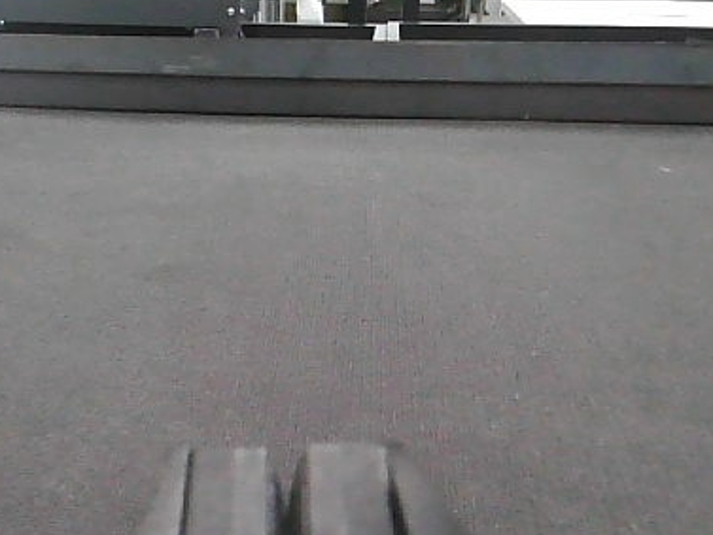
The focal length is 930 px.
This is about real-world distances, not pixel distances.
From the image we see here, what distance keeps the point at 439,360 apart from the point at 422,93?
53.5 cm

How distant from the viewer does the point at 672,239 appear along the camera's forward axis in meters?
0.667

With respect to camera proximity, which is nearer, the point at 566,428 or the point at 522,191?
the point at 566,428

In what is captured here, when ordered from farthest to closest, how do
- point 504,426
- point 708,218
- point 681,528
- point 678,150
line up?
1. point 678,150
2. point 708,218
3. point 504,426
4. point 681,528

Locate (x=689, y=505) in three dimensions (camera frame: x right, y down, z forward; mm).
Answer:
(128, 92, 378)

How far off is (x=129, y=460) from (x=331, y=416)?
95 millimetres

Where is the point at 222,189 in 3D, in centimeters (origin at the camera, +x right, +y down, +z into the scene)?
(-10.9, -6.3, 75.1)

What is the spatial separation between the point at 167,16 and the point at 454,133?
2.752 ft

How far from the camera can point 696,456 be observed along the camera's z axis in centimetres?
41.1

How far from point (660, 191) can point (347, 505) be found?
28.01 inches

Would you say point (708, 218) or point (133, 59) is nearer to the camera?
point (708, 218)

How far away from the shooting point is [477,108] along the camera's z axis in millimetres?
973

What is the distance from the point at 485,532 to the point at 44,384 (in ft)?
0.732

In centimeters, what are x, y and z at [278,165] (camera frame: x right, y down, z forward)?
(-6.8, -9.0, 81.7)

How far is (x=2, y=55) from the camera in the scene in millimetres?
974

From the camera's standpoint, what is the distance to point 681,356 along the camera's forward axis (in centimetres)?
49.8

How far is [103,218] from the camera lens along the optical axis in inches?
26.60

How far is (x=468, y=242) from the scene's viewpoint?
650 mm

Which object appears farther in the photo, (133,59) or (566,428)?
(133,59)

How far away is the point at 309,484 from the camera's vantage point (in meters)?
0.108

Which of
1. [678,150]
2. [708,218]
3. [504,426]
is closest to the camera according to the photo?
[504,426]

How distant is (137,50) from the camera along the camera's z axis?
3.200ft

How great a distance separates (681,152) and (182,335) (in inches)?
21.88
